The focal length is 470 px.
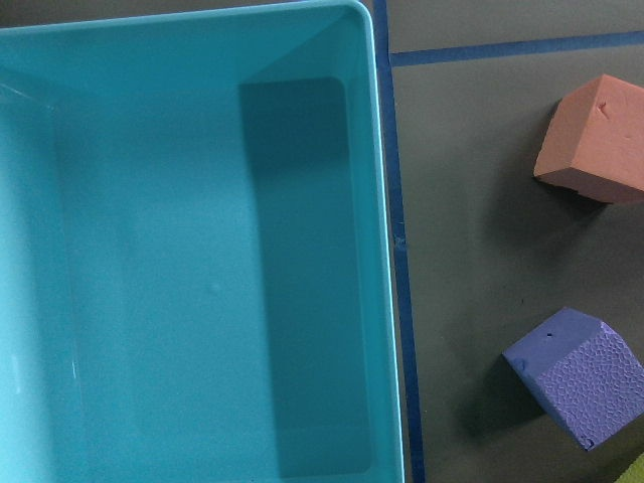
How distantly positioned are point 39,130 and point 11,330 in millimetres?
143

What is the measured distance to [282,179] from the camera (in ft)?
1.148

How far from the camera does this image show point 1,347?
0.996 ft

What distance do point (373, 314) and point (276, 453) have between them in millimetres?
147

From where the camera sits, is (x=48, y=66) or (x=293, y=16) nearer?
(x=293, y=16)

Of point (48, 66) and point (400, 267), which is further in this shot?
point (400, 267)

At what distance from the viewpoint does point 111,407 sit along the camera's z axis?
0.360 meters

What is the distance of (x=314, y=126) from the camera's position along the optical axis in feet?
1.140

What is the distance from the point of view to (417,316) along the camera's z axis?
355mm

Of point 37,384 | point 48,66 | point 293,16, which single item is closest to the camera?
point 293,16

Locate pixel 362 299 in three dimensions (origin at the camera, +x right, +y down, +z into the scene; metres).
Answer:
(0.030, 0.042, 0.353)

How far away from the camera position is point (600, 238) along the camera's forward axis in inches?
13.80

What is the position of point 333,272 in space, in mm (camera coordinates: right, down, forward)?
(8, 21, 353)

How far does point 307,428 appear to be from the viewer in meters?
0.360

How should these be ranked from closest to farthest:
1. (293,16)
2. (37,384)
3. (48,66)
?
(293,16) < (48,66) < (37,384)

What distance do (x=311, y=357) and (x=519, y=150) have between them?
0.220 meters

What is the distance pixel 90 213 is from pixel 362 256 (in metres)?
0.207

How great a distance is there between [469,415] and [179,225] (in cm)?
26.4

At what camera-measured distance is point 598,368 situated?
0.986 feet

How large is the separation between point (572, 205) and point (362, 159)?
6.57 inches

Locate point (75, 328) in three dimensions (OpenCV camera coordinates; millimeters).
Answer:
(-188, 64, 357)

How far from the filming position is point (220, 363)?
35.8cm
